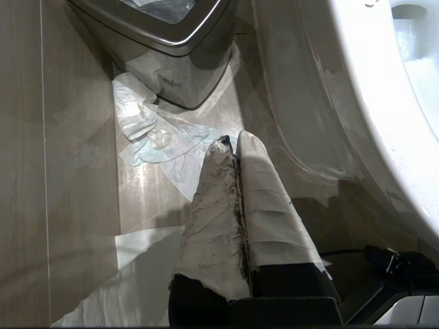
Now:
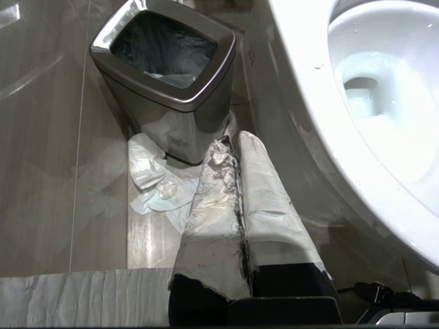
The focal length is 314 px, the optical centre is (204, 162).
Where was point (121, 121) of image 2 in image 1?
[101, 56]
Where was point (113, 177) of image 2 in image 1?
[98, 124]
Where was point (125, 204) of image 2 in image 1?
[114, 154]
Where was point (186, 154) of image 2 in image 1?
[181, 96]
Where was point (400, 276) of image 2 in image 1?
[409, 232]
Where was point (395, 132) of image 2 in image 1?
out of view
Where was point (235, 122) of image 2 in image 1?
[239, 56]
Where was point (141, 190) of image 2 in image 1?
[131, 140]
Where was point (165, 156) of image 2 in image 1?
[157, 99]
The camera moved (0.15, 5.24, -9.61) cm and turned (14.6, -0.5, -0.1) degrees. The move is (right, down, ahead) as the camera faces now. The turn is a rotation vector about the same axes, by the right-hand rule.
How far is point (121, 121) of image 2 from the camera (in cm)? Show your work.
Match in image 1: (101, 56)
Lens distortion: small
Without the rotation = (101, 56) rotated by (-14.6, 0.5, 0.1) degrees = (109, 140)
Disparity in y = 140 - 121 = 19 px
Pixels from centre = 140 - 162 = -22 px
Depth = (focal length × move down - pixels from centre × move ahead) / disparity = (314 × 5.24 - (-22) × (-9.61)) / 19 = (1645.36 - 211.42) / 19 = 1433.94 / 19 = 75.5 cm
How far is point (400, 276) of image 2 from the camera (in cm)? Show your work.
Match in image 1: (409, 232)
Lens distortion: small
Without the rotation = (409, 232) rotated by (-14.6, 0.5, 0.1) degrees = (433, 324)
Disparity in y = 324 - 276 = 48 px
Pixels from centre = 324 - 162 = 162 px
Depth = (focal length × move down - pixels from centre × move ahead) / disparity = (314 × 5.24 - 162 × (-9.61)) / 48 = (1645.36 - (-1556.82)) / 48 = 3202.18 / 48 = 66.7 cm
